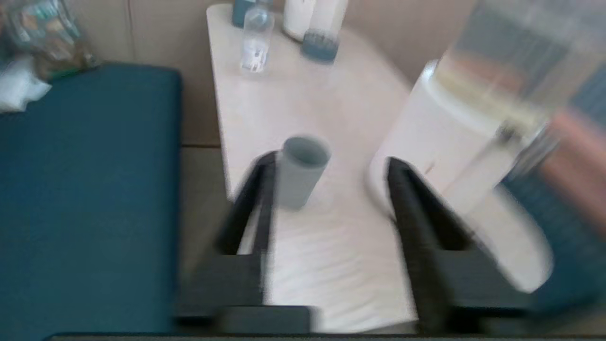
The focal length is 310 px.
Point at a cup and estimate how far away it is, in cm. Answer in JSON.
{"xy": [301, 171], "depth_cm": 46.7}
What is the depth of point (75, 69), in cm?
105.1
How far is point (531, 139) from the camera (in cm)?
41.2
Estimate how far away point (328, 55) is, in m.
0.98
